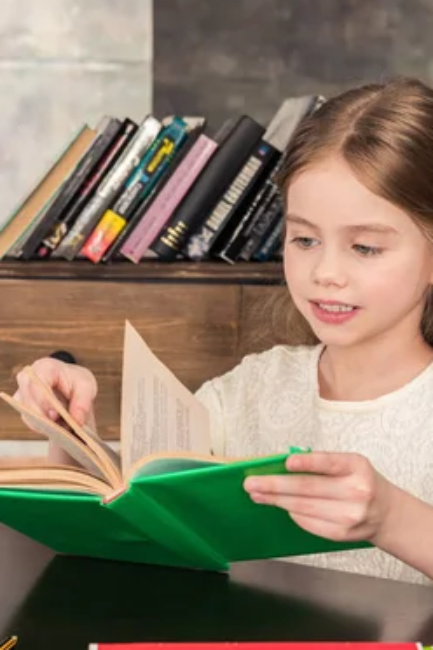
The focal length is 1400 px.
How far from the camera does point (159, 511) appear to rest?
44.6 inches

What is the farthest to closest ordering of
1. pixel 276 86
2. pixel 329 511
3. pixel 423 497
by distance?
1. pixel 276 86
2. pixel 423 497
3. pixel 329 511

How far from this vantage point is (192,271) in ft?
8.60

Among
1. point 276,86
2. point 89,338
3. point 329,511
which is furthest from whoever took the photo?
point 276,86

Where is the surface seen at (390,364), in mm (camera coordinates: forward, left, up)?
(1651, -206, -47)

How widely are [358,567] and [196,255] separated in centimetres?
121

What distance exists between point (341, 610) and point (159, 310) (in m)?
1.45

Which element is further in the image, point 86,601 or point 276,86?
point 276,86

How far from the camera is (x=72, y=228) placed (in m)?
2.68

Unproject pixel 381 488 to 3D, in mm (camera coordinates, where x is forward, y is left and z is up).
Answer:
(1134, -135, -133)

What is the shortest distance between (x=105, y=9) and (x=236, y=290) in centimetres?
153

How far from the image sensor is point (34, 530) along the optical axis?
1.27 m

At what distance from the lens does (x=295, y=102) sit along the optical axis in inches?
109

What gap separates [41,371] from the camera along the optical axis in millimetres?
1480

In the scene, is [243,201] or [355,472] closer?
[355,472]

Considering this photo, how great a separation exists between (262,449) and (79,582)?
0.57 meters

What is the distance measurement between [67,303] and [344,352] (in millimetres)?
987

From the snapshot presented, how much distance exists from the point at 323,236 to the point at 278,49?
2434 mm

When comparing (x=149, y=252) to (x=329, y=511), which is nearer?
(x=329, y=511)

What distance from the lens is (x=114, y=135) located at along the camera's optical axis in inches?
105

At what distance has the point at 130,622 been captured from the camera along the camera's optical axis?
3.66 feet

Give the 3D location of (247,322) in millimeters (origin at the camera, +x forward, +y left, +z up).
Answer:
(2560, -56, 5)

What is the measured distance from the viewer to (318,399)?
5.60ft
